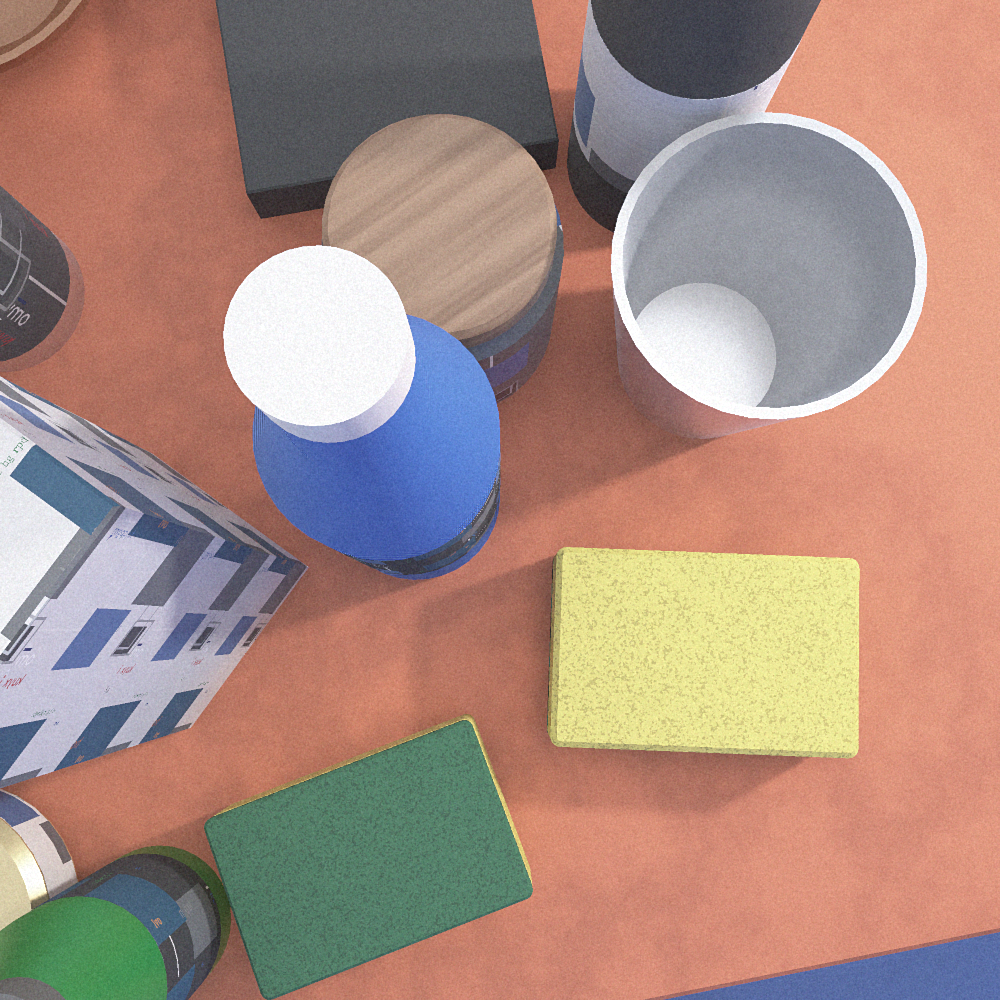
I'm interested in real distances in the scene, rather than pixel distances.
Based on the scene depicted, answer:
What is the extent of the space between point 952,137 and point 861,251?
0.125m

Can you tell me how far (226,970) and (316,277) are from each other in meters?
0.296

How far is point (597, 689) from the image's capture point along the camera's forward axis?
0.379 metres

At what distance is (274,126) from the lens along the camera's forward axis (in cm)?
40.7

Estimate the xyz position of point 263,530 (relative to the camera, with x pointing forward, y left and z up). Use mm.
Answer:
(418, 85, -11)

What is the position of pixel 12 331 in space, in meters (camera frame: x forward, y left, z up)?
(0.390, 0.163, 0.056)

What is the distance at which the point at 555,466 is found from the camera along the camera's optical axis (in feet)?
1.379

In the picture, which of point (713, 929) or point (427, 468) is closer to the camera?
point (427, 468)

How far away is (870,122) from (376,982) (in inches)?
14.07

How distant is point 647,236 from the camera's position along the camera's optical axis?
0.357m

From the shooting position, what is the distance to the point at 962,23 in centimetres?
43.9

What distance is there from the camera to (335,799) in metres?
0.373

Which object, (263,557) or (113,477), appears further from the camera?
(263,557)

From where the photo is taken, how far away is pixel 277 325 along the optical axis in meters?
0.190

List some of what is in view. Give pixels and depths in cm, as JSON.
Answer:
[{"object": "cup", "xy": [761, 275], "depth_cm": 40.3}, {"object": "sponge", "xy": [704, 652], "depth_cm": 38.0}]

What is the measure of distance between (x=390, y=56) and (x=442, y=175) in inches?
4.24

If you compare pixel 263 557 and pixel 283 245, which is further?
pixel 283 245

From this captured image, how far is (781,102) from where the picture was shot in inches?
17.14
